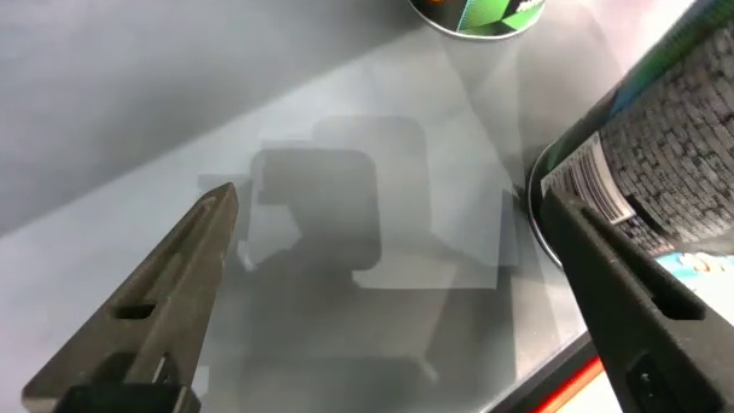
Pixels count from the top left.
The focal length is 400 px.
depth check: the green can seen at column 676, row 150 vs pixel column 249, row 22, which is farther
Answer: Pixel column 249, row 22.
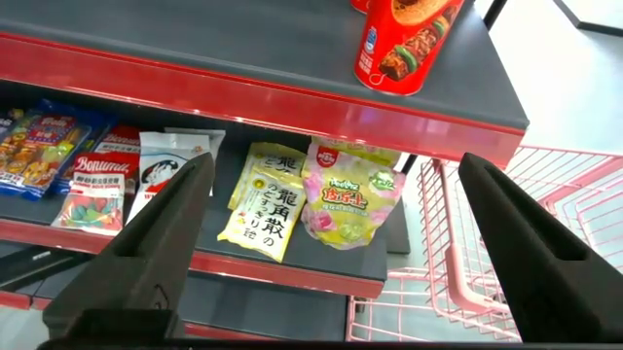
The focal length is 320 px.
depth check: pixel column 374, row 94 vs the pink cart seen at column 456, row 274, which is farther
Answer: The pink cart seen at column 456, row 274.
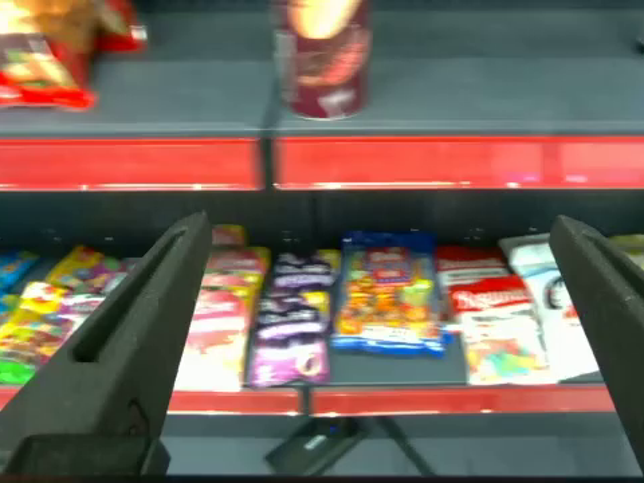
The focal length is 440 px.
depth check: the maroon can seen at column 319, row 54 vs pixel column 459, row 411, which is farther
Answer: Pixel column 459, row 411.
